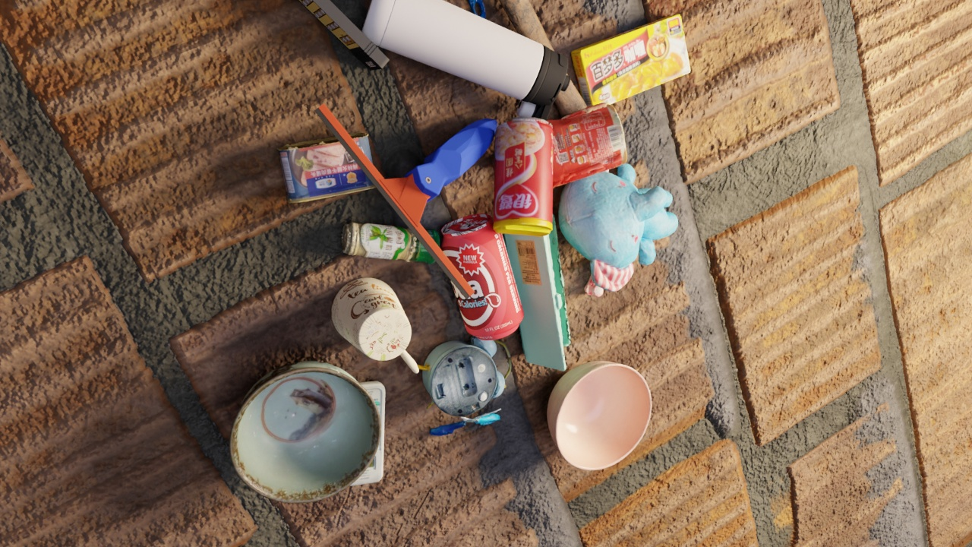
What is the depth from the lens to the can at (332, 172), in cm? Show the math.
Opposite edges: (283, 173), (371, 158)
Actual size parallel to the image plane ≈ 9.6 cm
Size in the image = sqrt((371 - 283)^2 + (173 - 158)^2) = 89 px
Focal length ≈ 700 px
Depth = focal length * actual size / size in the image = 700 * 9.6 / 89 = 75.5 cm
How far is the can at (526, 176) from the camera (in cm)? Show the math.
Opposite edges: (525, 117), (523, 235)
Actual size parallel to the image plane ≈ 13.4 cm
Size in the image = sqrt((525 - 523)^2 + (235 - 117)^2) = 118 px
Depth = focal length * actual size / size in the image = 700 * 13.4 / 118 = 79.5 cm
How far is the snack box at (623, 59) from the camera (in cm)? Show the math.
Opposite edges: (578, 82), (686, 44)
Actual size parallel to the image plane ≈ 14.4 cm
Size in the image = sqrt((686 - 578)^2 + (82 - 44)^2) = 114 px
Depth = focal length * actual size / size in the image = 700 * 14.4 / 114 = 88.4 cm
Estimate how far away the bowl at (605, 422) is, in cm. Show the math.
Opposite edges: (600, 360), (600, 470)
Actual size parallel to the image plane ≈ 14.9 cm
Size in the image = 470 - 360 = 110 px
Depth = focal length * actual size / size in the image = 700 * 14.9 / 110 = 94.8 cm
